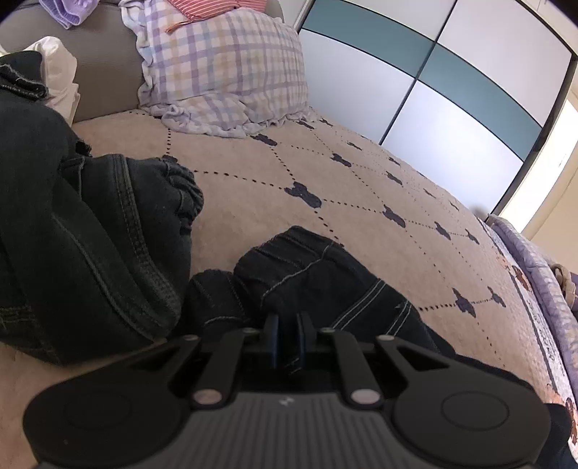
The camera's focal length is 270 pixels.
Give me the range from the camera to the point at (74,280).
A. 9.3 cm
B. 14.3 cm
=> A.
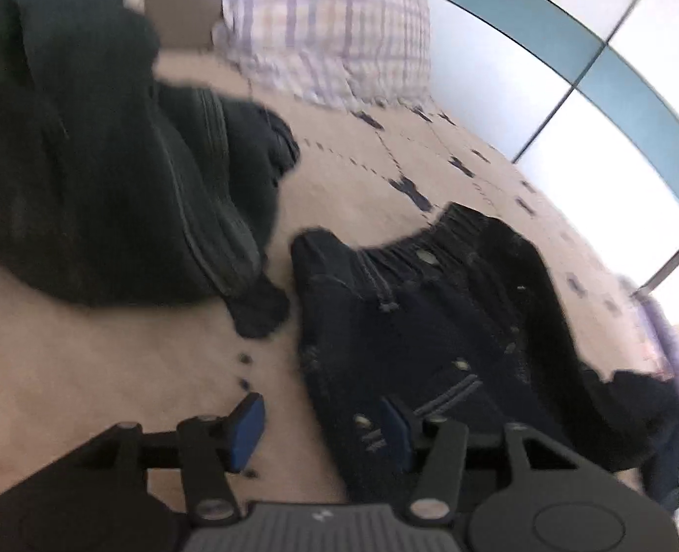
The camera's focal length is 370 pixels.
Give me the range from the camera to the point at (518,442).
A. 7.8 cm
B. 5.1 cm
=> A.
